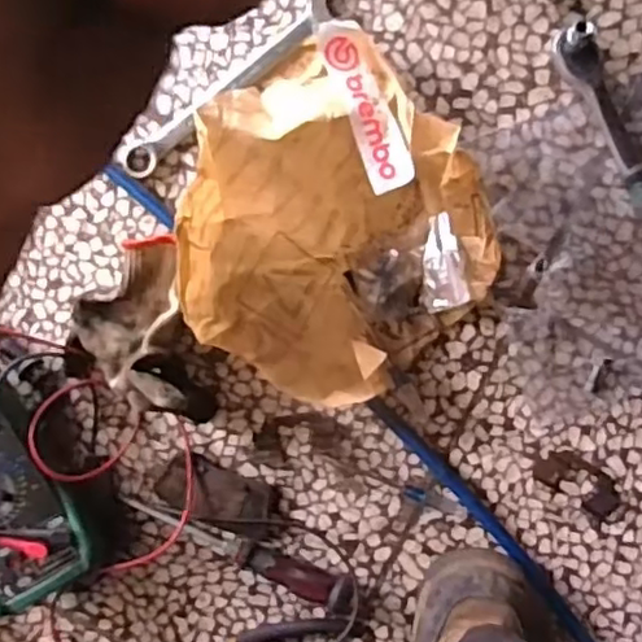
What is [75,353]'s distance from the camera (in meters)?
0.608

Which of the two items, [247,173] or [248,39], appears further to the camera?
[248,39]

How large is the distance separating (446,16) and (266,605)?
48.4 cm

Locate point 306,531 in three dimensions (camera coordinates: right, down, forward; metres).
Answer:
(-0.011, 0.172, 0.620)

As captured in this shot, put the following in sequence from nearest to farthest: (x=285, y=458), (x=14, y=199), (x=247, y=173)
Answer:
(x=14, y=199)
(x=247, y=173)
(x=285, y=458)

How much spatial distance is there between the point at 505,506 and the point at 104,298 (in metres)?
0.351

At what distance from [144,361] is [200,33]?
260mm

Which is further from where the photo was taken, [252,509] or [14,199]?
[252,509]

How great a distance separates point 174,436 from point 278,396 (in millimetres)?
90

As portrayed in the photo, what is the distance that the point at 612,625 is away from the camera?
1.996ft

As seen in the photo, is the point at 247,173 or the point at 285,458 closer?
the point at 247,173

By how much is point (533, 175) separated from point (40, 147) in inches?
20.70

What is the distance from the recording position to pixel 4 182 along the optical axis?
142mm

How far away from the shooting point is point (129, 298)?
0.596m

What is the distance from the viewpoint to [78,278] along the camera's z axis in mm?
632

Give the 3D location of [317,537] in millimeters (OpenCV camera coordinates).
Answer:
(-3, 177, 620)

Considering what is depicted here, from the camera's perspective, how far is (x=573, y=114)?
0.617 m

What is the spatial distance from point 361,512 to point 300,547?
0.189ft

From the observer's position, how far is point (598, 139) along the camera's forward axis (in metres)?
0.614

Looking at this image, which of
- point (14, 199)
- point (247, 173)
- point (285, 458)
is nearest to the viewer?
point (14, 199)

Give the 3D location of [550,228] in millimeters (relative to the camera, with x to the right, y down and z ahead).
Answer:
(178, -69, 614)

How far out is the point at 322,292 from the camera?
608 mm

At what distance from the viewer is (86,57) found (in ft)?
0.469
